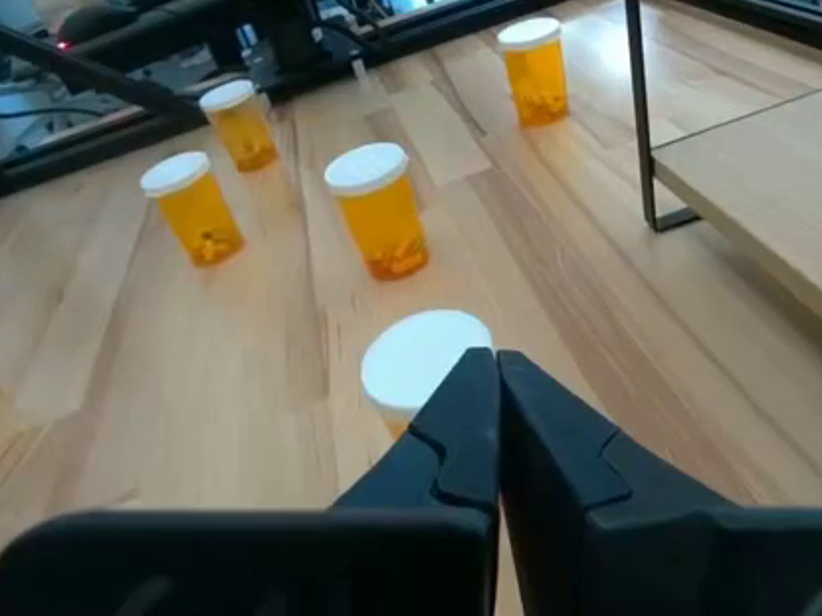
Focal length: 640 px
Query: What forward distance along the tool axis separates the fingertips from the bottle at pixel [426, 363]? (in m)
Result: Around 0.087 m
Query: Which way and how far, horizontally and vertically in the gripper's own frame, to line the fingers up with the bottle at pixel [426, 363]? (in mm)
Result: 15 mm left, 47 mm down
